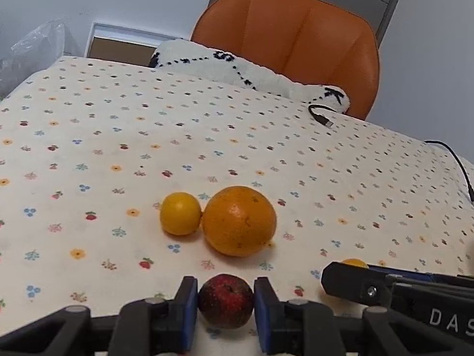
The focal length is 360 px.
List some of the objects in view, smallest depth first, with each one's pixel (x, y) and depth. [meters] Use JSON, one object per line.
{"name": "large orange fruit", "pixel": [238, 221], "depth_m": 0.195}
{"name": "black and white cloth", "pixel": [182, 56], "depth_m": 0.786}

